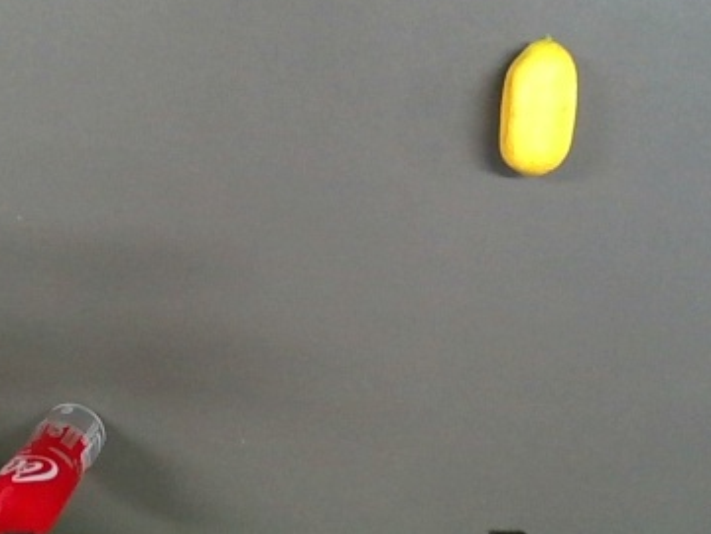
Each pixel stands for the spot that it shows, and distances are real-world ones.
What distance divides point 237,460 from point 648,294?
1.127 feet

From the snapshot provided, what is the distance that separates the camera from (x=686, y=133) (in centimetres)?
54.2

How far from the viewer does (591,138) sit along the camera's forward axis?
0.542 m

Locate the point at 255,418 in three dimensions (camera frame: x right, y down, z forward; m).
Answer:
(-0.081, 0.122, 0.601)

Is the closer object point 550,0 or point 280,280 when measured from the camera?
point 550,0

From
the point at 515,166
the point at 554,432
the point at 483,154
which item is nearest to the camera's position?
the point at 515,166

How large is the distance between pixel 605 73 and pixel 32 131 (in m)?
0.403

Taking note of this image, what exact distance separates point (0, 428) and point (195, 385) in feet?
0.558

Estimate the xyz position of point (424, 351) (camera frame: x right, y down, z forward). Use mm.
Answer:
(52, 65, 586)

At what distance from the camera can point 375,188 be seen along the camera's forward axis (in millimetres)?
549

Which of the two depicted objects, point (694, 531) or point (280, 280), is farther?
point (694, 531)

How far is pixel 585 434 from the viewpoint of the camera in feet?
1.997

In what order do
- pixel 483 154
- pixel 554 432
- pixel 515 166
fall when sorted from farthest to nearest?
pixel 554 432, pixel 483 154, pixel 515 166

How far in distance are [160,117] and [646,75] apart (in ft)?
1.102

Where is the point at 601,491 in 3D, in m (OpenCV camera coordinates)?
(0.199, 0.183, 0.624)

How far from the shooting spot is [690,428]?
23.98 inches

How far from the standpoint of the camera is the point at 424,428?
605 millimetres

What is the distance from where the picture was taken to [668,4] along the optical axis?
1.700 feet

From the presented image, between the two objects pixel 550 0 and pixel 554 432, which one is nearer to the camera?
pixel 550 0

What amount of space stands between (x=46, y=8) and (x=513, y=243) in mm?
367

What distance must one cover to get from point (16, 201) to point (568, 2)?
413mm

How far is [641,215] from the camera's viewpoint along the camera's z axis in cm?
55.9

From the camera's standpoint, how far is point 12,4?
0.508 metres
